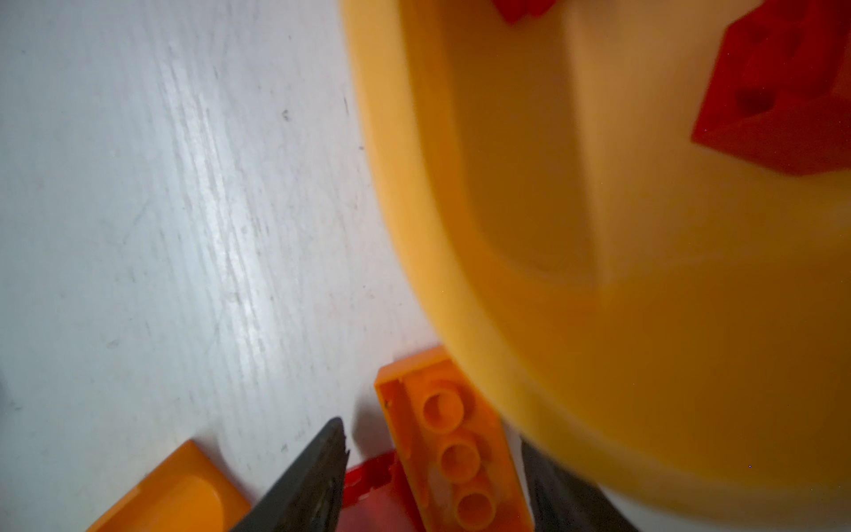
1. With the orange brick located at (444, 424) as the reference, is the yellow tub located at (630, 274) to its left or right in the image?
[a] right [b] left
a
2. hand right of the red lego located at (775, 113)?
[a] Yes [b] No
b
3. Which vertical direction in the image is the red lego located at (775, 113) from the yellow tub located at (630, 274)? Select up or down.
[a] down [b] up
b
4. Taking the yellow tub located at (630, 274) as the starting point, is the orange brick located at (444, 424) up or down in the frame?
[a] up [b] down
b
